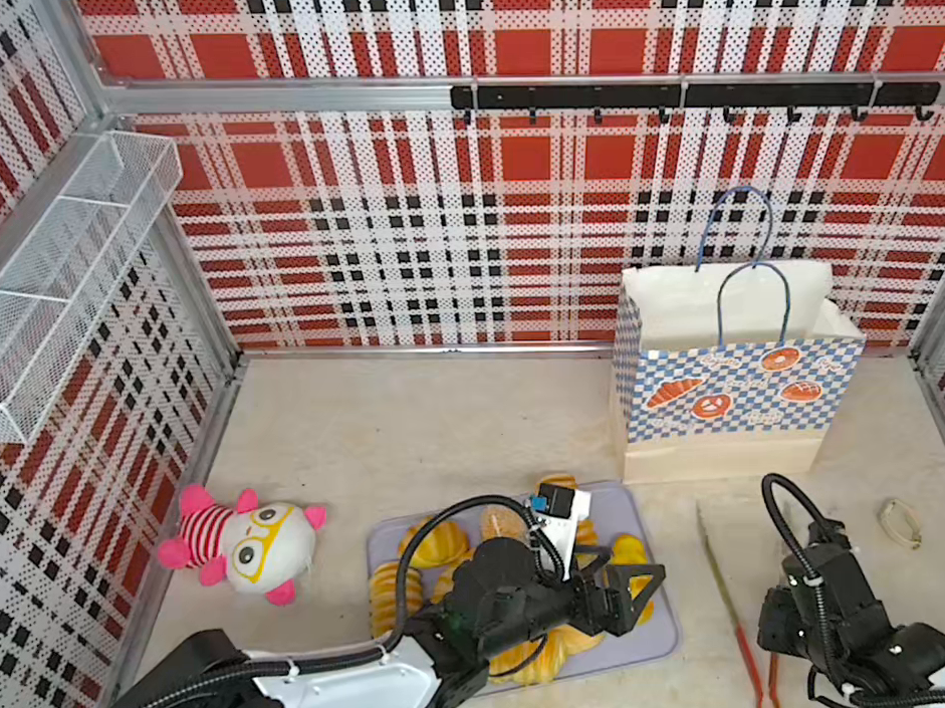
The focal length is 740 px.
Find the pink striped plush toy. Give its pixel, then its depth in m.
(251, 544), 0.917 m
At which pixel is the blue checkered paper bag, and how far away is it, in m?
(731, 361), 0.888 m
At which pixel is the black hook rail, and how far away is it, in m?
(596, 98), 0.899 m
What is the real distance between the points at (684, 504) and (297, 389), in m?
0.659
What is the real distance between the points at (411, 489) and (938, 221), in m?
0.869
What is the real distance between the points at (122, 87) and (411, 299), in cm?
48.1
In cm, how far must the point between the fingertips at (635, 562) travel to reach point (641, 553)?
17.6
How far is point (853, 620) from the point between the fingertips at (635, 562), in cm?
23.2
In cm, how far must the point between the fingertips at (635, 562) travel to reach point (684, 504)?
24.3
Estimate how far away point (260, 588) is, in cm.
91.9
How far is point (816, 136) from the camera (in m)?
0.984
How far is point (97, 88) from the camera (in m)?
0.888
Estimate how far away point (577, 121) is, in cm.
96.7
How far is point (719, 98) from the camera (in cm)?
90.1
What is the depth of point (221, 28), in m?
0.861
